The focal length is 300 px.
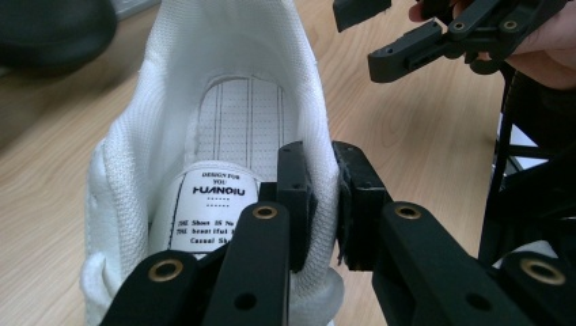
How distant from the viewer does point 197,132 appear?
0.156 meters

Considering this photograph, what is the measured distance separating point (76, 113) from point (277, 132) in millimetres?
140

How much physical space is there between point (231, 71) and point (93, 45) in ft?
0.305

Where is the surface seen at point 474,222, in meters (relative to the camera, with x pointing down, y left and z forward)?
(0.058, -0.184, 0.288)

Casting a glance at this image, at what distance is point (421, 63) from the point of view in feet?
0.550

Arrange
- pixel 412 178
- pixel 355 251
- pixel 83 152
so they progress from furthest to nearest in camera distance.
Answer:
pixel 412 178
pixel 83 152
pixel 355 251

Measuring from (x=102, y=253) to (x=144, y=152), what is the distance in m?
0.035

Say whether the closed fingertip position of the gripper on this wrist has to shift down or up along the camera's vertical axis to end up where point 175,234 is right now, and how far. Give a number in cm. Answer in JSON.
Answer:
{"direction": "down", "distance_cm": 2.1}

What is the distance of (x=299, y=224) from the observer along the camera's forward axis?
81 mm

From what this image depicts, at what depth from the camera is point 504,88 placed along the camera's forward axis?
429mm

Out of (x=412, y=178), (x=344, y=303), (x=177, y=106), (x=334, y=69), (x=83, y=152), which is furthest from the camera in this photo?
(x=334, y=69)

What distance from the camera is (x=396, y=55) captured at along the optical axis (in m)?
0.159

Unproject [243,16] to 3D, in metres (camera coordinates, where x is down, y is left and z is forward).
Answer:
(-0.062, 0.019, 0.124)

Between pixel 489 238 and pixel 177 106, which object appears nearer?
pixel 177 106

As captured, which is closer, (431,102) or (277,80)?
(277,80)

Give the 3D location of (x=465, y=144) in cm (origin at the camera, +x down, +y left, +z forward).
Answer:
(-2.1, -20.1, 33.3)

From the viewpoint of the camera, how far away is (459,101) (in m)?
0.365

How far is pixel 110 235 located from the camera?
0.093 m

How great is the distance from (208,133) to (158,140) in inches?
1.59

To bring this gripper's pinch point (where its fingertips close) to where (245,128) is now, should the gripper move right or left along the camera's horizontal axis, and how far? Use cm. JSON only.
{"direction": "left", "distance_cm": 3.3}

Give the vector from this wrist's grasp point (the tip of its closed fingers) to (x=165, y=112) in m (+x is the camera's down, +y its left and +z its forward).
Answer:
(-0.023, 0.060, 0.008)

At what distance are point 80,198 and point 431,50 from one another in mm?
219

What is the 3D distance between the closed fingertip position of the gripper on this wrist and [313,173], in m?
0.019

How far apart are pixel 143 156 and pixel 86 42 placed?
12.9 cm

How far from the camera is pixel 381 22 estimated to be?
1.215 feet

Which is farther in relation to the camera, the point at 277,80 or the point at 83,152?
the point at 83,152

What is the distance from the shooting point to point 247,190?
0.108m
